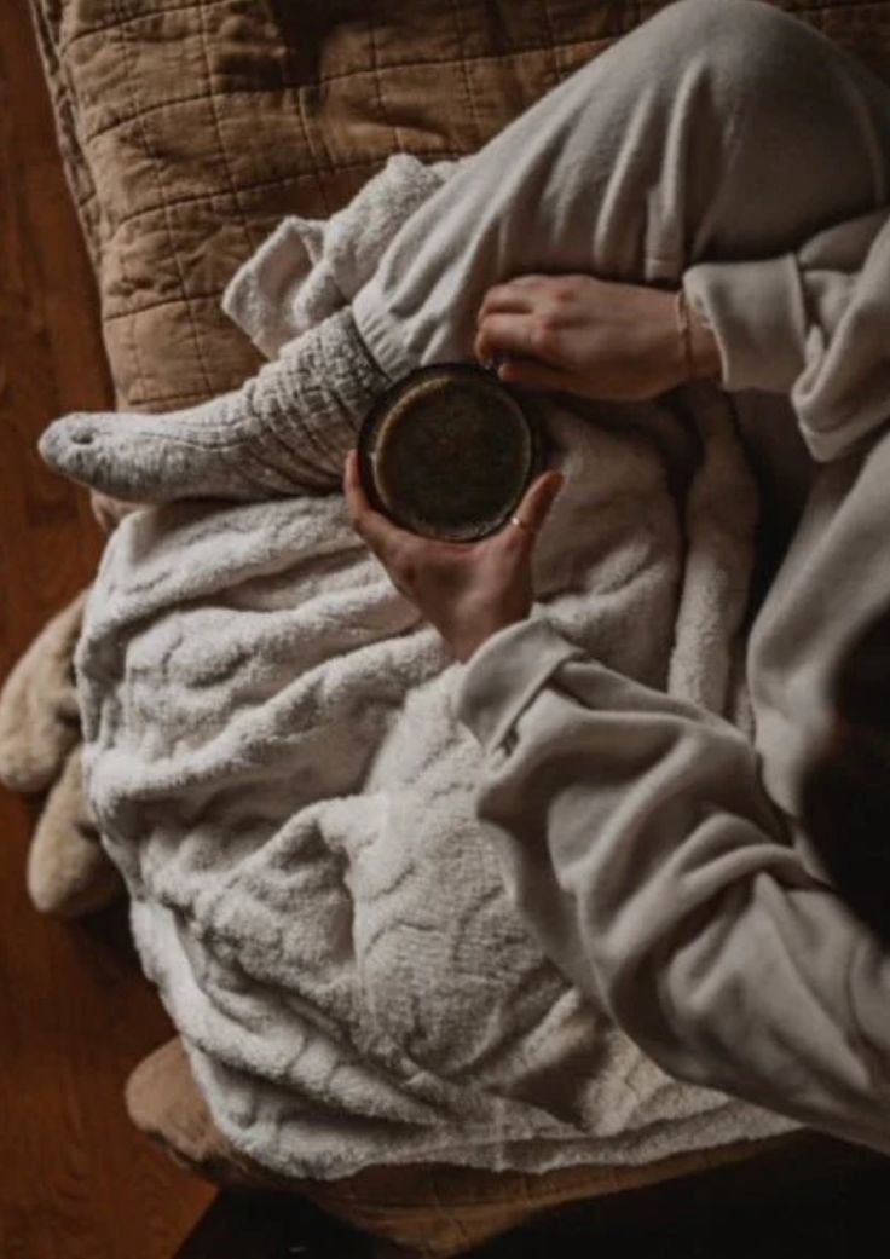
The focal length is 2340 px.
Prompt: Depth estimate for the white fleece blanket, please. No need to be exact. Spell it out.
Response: Five feet

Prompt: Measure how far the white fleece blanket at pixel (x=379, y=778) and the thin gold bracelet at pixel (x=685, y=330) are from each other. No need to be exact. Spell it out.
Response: One foot

